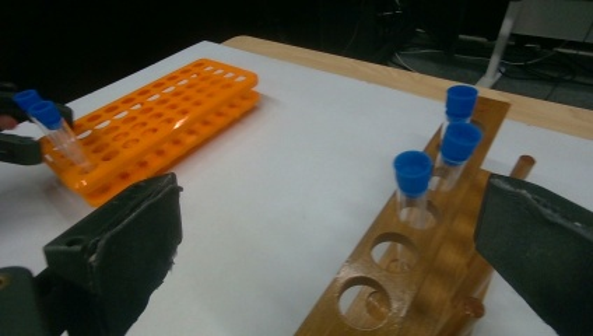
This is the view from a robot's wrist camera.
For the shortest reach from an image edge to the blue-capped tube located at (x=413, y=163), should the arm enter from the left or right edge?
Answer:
right
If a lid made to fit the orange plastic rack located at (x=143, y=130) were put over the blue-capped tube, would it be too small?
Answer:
no
